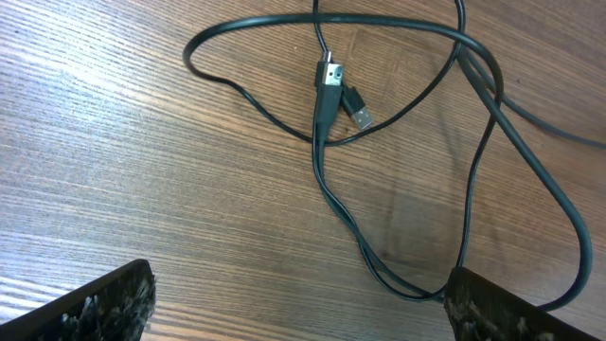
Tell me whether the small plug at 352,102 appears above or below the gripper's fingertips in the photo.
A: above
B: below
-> A
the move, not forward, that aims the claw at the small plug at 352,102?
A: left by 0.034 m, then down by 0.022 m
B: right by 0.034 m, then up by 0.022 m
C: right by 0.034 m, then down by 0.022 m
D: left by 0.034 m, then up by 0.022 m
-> B
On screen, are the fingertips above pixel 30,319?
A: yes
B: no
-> A
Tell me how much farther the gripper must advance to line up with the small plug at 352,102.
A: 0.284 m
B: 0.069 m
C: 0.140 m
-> C
